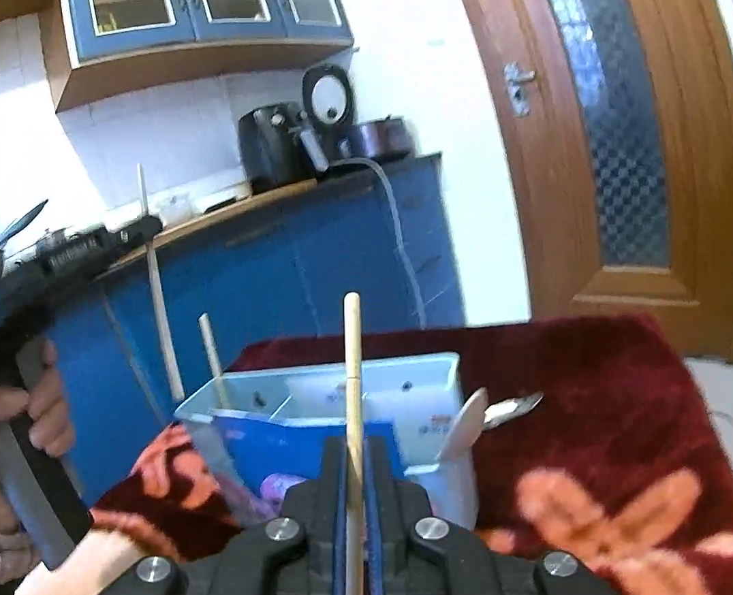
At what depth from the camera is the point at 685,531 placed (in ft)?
0.590

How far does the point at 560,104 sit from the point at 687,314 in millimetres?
807

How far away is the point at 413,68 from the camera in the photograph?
1.408 metres

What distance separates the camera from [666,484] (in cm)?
21.3

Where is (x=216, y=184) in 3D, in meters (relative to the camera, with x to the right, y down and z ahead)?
(-0.526, -0.412, 1.382)

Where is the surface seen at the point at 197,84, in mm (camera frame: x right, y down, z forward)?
(-600, -793, 1294)

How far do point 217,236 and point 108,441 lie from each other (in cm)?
48.7

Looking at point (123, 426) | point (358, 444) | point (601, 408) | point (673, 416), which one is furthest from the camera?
point (123, 426)

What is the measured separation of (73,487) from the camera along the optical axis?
0.162 metres

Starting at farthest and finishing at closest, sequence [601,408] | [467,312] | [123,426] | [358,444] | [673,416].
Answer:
[467,312] > [123,426] > [601,408] > [673,416] > [358,444]

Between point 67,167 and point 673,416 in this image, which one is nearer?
point 673,416

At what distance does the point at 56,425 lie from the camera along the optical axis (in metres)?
0.165

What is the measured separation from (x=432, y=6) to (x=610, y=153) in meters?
0.804

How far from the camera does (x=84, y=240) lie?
0.562ft

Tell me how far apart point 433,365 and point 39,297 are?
21.7 centimetres

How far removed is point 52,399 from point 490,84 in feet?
4.776

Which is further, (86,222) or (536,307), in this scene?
(536,307)

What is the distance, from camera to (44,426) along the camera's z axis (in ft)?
0.521

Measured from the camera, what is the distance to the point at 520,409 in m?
0.335

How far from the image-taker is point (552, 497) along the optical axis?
0.246 m

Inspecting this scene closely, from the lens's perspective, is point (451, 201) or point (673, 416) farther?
point (451, 201)

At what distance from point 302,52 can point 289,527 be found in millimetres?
1671

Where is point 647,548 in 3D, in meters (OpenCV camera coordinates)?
(0.183, 0.153, 0.185)
